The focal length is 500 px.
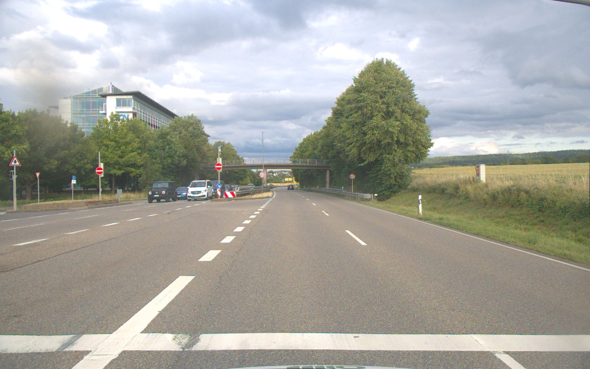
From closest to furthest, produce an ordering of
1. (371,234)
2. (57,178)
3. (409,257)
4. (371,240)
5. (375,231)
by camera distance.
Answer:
1. (409,257)
2. (371,240)
3. (371,234)
4. (375,231)
5. (57,178)

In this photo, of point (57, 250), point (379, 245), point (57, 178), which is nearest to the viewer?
point (57, 250)

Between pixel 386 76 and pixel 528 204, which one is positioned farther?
pixel 386 76

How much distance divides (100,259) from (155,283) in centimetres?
294

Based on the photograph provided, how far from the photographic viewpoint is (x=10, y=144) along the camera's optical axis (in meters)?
49.5

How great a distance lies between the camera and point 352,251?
11313mm

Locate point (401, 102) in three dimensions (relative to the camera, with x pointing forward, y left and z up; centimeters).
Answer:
(5360, -1099, 808)

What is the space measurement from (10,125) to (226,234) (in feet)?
139

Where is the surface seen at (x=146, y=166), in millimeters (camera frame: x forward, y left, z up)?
(74751, 23057, 2101)

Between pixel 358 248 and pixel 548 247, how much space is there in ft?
15.1

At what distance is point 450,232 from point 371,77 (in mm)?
33360

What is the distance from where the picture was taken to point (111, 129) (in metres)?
77.5

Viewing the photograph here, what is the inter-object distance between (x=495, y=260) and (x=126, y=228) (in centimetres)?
1221

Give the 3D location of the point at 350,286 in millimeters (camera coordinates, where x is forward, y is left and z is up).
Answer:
(7471, -759, -1505)

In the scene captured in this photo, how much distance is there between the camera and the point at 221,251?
11.3 m

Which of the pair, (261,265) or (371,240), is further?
(371,240)

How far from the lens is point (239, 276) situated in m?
8.21

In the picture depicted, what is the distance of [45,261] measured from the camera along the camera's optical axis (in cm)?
972

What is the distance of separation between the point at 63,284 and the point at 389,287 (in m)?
4.93

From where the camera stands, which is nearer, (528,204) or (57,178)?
(528,204)

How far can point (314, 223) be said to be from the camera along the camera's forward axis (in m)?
19.3

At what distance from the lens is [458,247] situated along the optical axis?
1222 centimetres

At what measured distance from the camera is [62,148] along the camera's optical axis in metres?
57.2
